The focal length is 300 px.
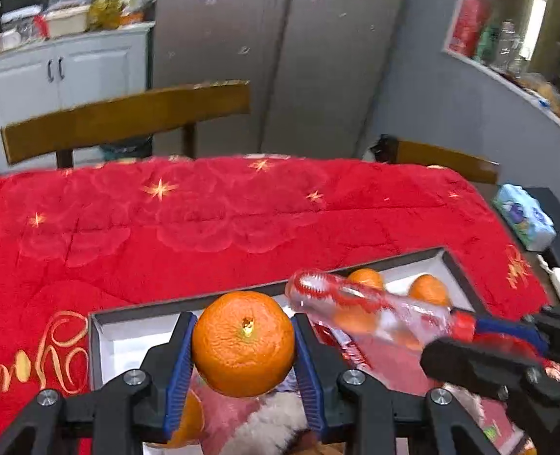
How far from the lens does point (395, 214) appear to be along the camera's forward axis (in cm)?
36.1

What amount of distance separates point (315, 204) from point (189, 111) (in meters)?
0.380

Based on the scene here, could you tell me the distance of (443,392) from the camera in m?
0.069

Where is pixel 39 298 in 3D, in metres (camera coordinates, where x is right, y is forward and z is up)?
(-0.185, 0.173, -0.054)

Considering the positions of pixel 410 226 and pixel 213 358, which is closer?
pixel 213 358

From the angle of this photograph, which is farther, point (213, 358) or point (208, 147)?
point (208, 147)

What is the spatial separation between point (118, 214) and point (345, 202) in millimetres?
249

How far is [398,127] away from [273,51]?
0.592m

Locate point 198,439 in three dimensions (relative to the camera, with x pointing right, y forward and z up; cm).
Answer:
(-4.3, 13.6, -12.1)

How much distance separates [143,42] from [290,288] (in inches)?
55.38

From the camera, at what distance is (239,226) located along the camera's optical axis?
11.14 inches

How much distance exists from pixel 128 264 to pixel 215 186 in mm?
131

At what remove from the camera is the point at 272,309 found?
10.9cm

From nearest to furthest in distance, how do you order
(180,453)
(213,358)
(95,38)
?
1. (213,358)
2. (180,453)
3. (95,38)

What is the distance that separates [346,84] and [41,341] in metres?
1.254

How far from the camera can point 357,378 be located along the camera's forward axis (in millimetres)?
77

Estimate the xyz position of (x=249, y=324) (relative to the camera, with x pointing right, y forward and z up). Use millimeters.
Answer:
(-10, 101, -34)

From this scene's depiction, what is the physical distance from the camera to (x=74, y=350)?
0.505ft

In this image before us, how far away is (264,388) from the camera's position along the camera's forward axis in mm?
96

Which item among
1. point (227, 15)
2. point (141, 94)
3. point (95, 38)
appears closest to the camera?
point (141, 94)

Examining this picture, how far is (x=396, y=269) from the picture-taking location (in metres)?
0.257

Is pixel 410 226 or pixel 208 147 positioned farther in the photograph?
pixel 208 147

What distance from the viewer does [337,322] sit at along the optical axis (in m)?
0.131
